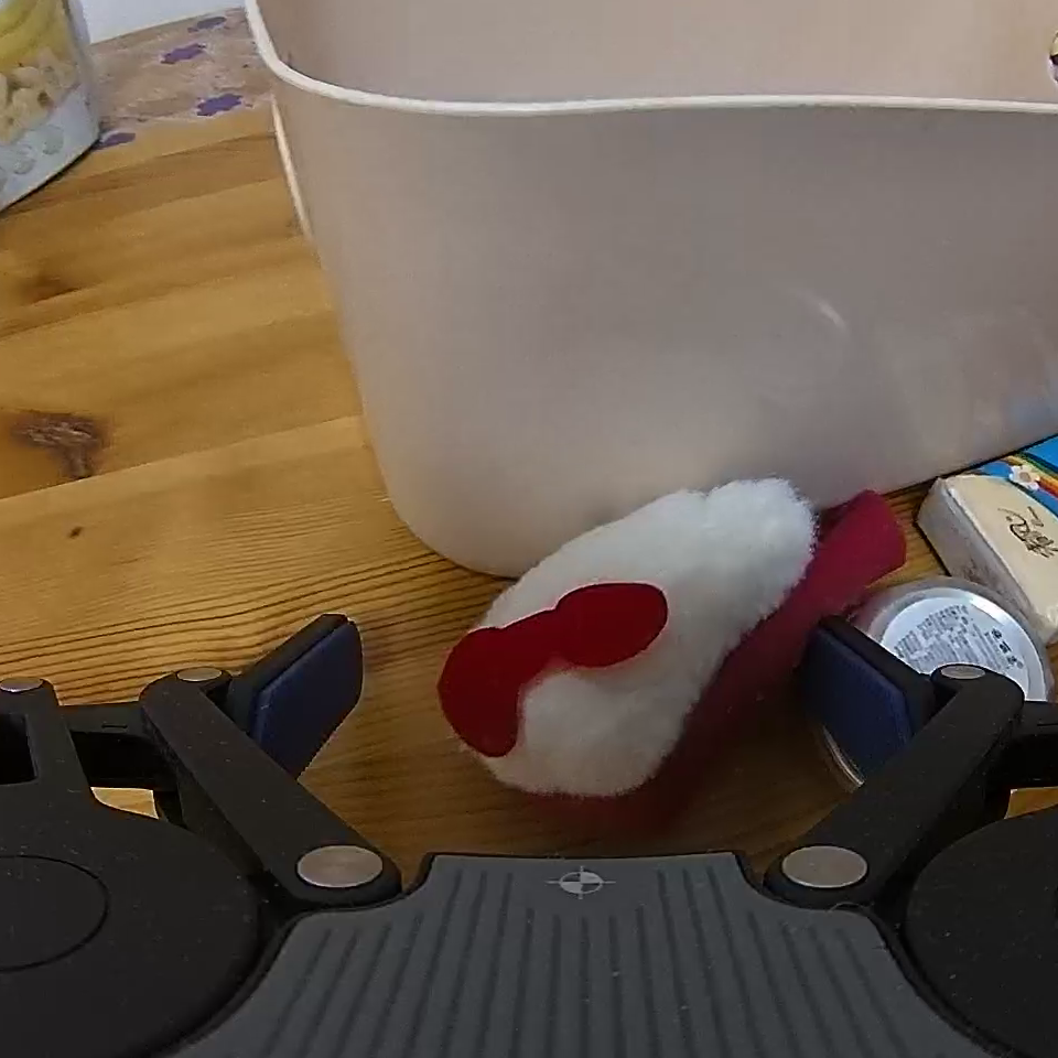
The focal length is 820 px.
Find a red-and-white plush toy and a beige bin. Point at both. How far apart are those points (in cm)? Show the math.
Red-and-white plush toy: at (606, 676), depth: about 11.3 cm
Beige bin: at (680, 179), depth: about 9.8 cm
Gap across the image: about 6.6 cm
Depth gap = 11.3 - 9.8 = 1.5 cm
Straight-line distance = sqrt(gap across the image^2 + depth gap^2) = sqrt(6.6^2 + 1.5^2) = 6.8 cm
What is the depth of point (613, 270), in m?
0.11
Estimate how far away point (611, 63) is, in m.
0.29
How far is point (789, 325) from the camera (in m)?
0.12
